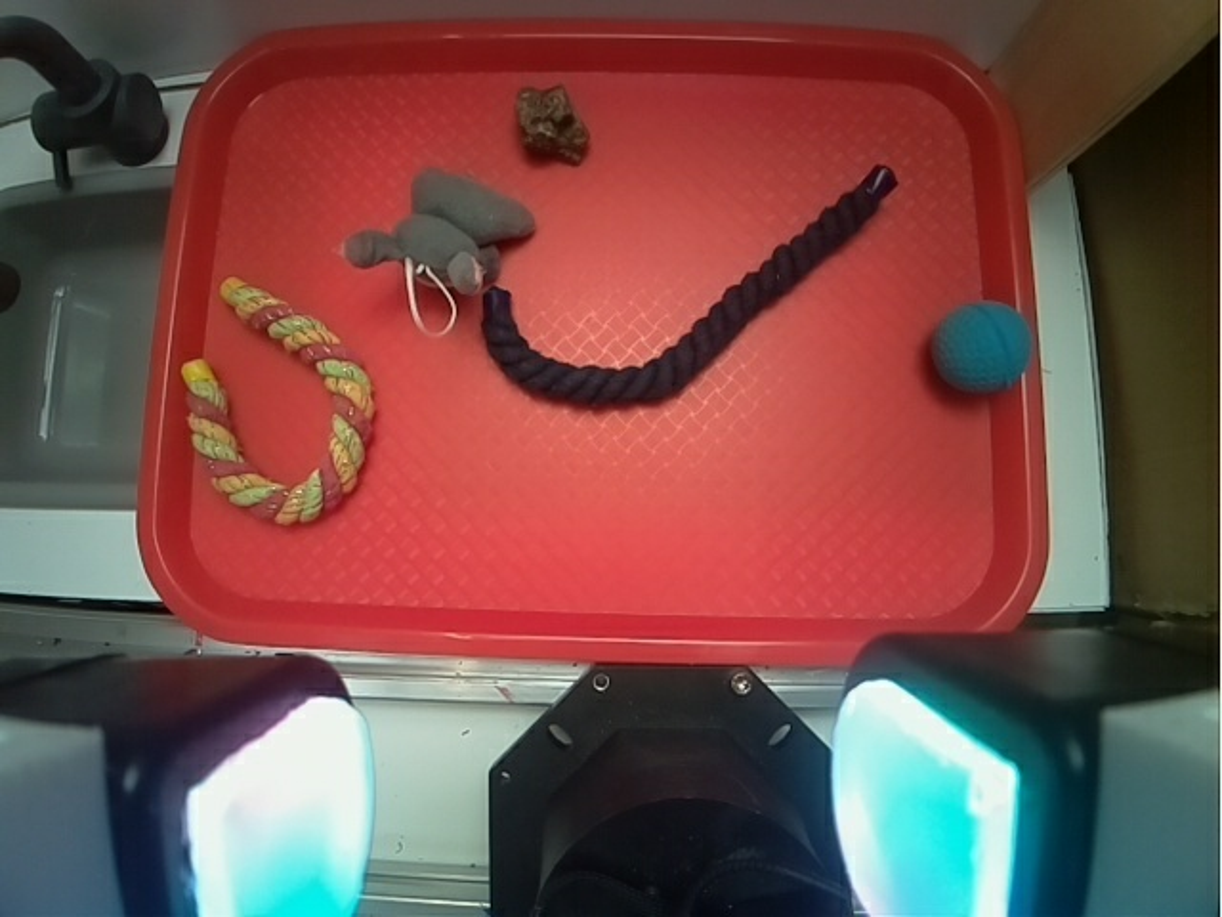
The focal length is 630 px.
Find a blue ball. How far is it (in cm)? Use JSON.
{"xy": [980, 348], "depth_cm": 25.5}
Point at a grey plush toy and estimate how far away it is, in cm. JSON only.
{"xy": [445, 226], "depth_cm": 26.4}
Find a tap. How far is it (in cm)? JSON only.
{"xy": [86, 104], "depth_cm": 27.3}
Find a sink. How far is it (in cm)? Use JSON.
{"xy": [67, 383], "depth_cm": 29.7}
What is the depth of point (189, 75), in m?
0.313
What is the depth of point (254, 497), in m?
0.279
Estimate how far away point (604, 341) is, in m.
0.291
